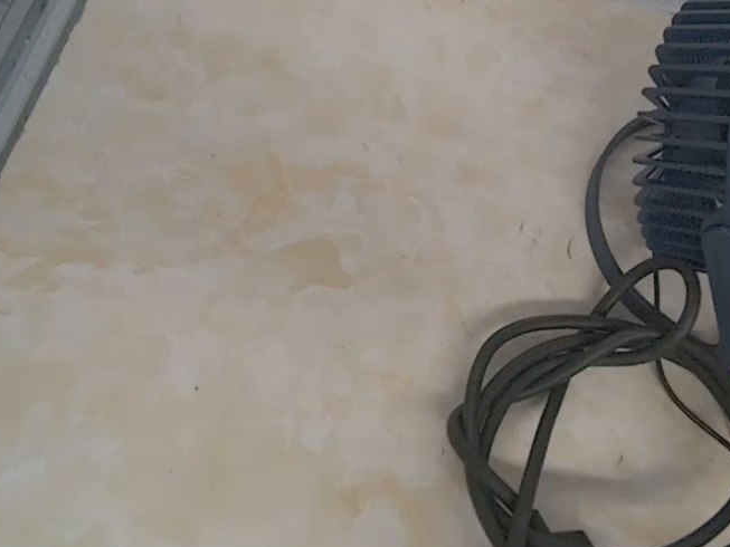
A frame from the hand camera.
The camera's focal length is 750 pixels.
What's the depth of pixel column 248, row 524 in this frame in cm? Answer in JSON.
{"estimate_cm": 31.9}

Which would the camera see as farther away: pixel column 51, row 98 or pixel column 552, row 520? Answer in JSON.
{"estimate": "pixel column 51, row 98"}

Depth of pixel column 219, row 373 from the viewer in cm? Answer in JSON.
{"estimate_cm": 34.4}

